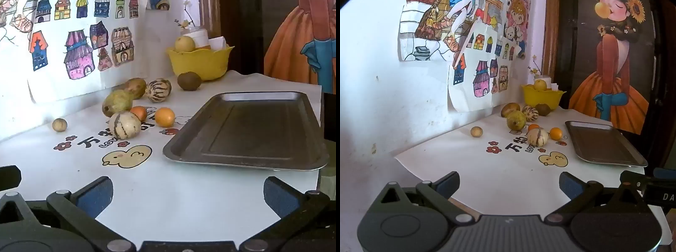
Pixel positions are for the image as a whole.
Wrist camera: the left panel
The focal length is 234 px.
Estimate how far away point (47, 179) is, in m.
0.251
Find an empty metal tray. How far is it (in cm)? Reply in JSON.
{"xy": [248, 132], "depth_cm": 34.8}
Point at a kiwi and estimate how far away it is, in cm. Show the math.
Position in the image: (189, 81)
Edges: (177, 81), (201, 81)
Size in pixels = 201 - 177 = 24 px
Real size: about 6.4 cm
Distance from the camera = focal length * real size / size in pixels = 234 * 6.4 / 24 = 62.4 cm
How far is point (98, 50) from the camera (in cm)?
50.7
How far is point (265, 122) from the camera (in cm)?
37.3
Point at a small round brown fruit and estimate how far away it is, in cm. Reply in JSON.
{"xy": [59, 125], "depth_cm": 38.3}
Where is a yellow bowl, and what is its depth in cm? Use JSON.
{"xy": [201, 62], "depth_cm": 62.7}
